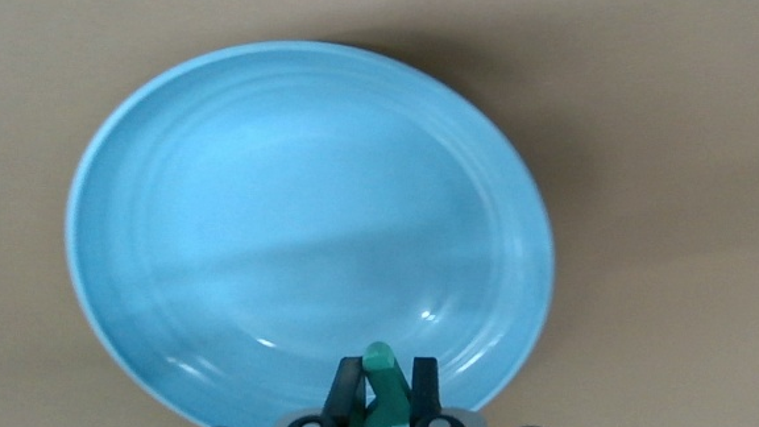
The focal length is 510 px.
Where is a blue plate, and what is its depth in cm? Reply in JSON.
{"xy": [290, 204], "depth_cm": 21.7}
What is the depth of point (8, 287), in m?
0.236
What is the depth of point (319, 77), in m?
0.192
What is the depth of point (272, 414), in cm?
25.0
